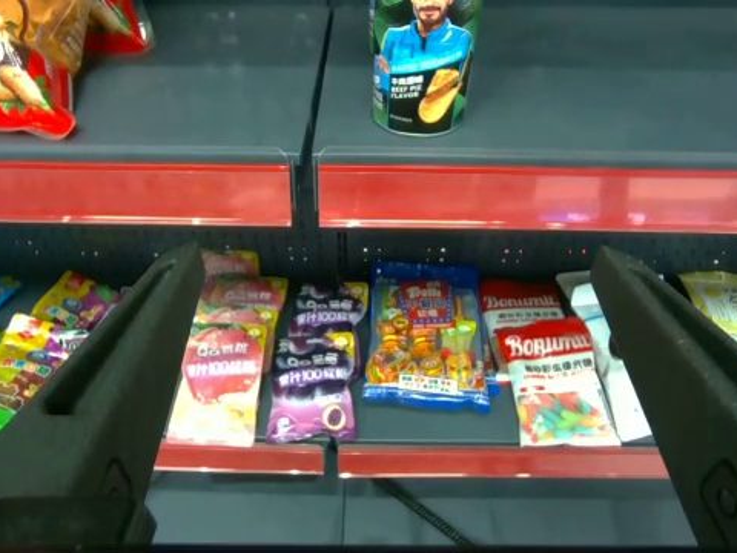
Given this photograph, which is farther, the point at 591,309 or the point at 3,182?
the point at 591,309

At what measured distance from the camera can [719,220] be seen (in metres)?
0.33

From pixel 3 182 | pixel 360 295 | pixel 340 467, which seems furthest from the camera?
pixel 360 295

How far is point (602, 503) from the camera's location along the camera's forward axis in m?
0.89

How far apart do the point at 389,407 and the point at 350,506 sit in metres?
0.36

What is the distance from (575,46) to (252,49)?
0.29m

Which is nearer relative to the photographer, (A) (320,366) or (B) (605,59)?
(B) (605,59)

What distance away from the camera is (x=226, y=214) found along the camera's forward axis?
322mm

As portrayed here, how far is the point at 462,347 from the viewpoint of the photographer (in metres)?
0.67

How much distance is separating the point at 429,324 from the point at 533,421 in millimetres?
179

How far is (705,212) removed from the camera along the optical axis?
1.068 feet

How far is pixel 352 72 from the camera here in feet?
1.33

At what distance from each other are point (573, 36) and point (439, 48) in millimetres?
242

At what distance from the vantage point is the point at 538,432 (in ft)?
2.02

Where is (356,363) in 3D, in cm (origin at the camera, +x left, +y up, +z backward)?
(1.6, -11.5, -66.5)

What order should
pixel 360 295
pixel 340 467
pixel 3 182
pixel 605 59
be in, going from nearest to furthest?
pixel 3 182
pixel 605 59
pixel 340 467
pixel 360 295

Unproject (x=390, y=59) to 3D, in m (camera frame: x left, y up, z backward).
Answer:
(-0.013, 0.133, -0.310)

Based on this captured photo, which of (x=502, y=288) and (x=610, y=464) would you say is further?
(x=502, y=288)

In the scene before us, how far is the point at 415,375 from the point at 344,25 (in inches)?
15.86

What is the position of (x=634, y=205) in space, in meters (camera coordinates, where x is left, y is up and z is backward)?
(-0.169, 0.045, -0.323)

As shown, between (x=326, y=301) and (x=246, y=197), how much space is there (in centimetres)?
42.1

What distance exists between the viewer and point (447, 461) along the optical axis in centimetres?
60.4

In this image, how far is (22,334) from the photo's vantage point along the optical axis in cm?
68.6
